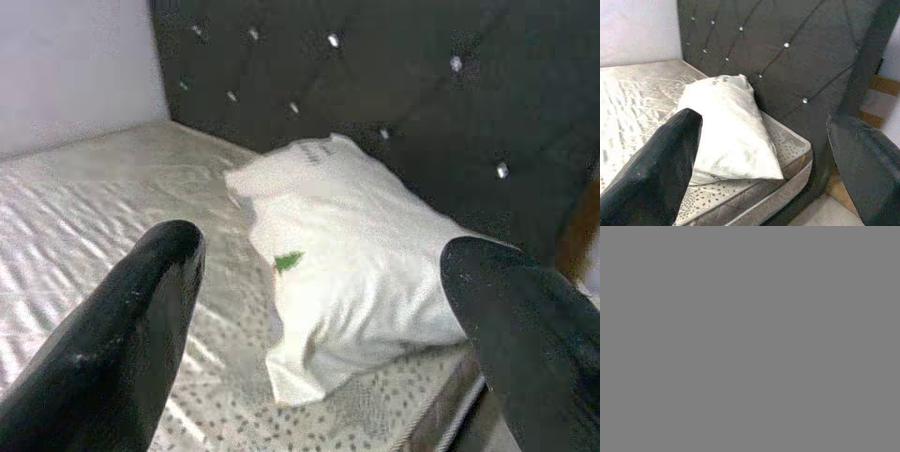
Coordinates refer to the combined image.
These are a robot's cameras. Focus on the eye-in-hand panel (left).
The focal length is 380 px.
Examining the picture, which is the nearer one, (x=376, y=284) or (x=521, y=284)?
(x=521, y=284)

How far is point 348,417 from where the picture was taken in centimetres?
48.6

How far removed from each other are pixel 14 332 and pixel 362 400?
1.773 ft

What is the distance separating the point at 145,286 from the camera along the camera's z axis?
0.232 feet

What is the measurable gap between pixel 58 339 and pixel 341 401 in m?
0.50

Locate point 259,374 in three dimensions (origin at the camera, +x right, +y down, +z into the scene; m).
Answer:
(-0.058, 0.209, 0.538)

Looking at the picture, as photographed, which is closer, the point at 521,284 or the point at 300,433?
the point at 521,284

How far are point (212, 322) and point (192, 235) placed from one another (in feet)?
1.84

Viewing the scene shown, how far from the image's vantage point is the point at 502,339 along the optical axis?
0.08 meters

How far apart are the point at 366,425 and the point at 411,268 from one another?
209 mm

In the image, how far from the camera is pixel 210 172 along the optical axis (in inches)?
43.06

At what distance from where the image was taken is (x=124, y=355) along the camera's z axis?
6.2cm

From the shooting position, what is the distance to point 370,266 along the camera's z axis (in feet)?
1.72

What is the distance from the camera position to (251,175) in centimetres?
83.3

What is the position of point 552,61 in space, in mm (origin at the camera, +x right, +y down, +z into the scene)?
(411, -267, 619)

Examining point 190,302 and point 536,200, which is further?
point 536,200

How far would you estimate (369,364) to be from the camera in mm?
526

